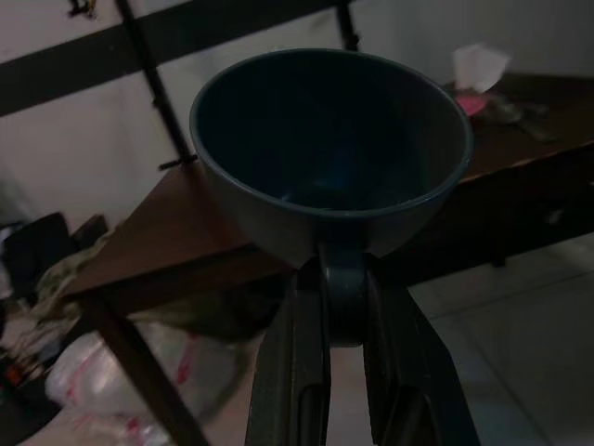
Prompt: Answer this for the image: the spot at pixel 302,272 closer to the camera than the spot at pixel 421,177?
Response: yes

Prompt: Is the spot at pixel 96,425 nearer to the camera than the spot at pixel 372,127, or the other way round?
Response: the spot at pixel 372,127

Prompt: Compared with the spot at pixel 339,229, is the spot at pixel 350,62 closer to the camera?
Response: no

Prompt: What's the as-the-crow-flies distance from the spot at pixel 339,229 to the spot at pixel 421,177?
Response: 0.058 m

